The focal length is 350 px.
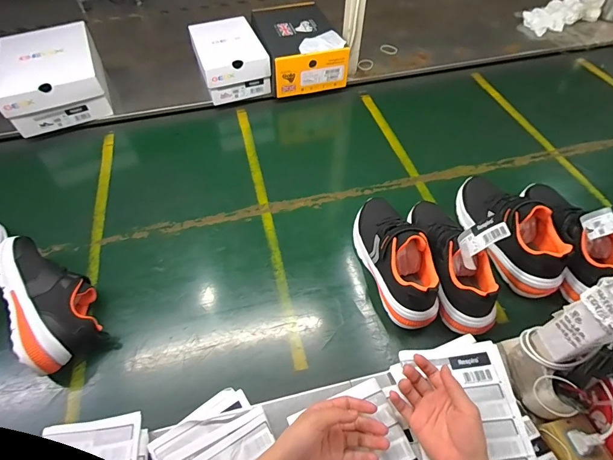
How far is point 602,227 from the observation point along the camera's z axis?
56.7 centimetres

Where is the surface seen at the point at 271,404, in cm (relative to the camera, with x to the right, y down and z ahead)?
(-5.0, 24.8, 49.4)

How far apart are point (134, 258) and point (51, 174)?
0.48 metres

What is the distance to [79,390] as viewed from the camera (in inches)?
21.01

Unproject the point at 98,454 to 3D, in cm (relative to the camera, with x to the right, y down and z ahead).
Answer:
(-27.5, 29.5, 44.9)

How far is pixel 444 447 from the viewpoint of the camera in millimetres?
426

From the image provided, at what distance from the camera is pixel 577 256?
0.59m

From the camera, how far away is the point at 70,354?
1.778 feet

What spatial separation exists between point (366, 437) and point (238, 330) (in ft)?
0.84

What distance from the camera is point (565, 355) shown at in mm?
437

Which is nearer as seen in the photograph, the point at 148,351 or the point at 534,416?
the point at 534,416

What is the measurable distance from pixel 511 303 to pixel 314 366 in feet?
1.20

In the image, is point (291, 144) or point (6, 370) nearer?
point (6, 370)

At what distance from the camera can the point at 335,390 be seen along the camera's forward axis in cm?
51.0

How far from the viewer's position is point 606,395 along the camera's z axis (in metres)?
0.43

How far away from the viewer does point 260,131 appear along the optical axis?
1.03 meters

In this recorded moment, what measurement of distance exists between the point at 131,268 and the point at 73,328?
0.15m

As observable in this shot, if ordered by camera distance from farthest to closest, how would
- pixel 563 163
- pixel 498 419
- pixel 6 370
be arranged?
pixel 563 163 → pixel 6 370 → pixel 498 419

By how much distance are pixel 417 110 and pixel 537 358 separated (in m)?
0.86

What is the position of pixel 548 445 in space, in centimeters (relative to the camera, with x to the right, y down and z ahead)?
(30.8, 27.6, 46.0)

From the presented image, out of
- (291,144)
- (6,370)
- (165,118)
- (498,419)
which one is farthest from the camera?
(291,144)

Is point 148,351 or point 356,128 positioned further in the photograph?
point 356,128

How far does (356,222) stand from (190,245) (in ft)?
1.10
